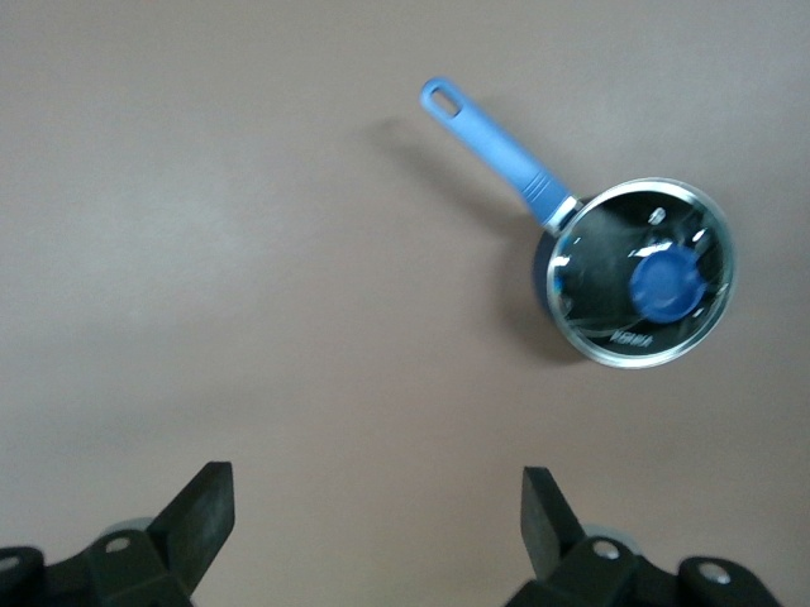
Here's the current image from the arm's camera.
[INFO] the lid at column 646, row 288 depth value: 40.7 cm
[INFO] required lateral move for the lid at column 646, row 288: right
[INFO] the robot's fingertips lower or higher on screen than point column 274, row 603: higher
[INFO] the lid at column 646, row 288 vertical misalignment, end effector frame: 5.7 cm up
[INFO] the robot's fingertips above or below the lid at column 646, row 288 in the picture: below
